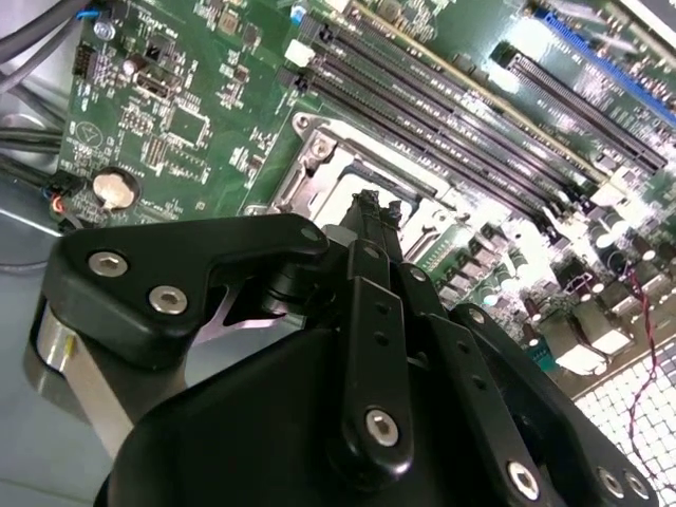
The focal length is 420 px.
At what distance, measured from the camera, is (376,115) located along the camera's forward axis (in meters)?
0.182

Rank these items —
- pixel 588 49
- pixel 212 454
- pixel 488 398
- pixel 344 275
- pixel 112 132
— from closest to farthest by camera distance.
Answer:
pixel 212 454 → pixel 488 398 → pixel 344 275 → pixel 588 49 → pixel 112 132

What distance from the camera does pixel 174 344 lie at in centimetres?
7.0

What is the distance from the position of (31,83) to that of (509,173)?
9.20 inches

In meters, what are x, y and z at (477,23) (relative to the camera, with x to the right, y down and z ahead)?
(0.055, -0.089, 0.162)

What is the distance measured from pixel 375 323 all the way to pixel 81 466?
0.141 m

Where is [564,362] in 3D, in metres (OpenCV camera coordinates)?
(0.128, 0.063, 0.234)

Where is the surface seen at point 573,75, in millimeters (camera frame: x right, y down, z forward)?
(97, -72, 170)

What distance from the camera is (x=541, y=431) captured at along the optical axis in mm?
92

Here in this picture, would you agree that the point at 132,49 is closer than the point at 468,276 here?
Yes

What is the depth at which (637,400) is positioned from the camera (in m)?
0.212

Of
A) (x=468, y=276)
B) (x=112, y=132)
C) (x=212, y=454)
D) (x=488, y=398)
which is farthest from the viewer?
(x=468, y=276)

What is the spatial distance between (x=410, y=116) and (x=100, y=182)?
0.501 feet

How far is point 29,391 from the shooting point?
0.165 metres

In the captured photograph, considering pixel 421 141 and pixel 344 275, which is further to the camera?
pixel 421 141

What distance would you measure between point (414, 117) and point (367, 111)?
21 millimetres

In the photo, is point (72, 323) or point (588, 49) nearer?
point (72, 323)

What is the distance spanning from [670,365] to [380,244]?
0.584 ft

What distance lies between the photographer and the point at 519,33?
0.163 m

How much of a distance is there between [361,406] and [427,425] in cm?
2.0

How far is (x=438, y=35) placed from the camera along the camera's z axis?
0.165m

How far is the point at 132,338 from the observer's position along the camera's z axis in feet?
0.221

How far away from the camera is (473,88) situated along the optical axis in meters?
0.174
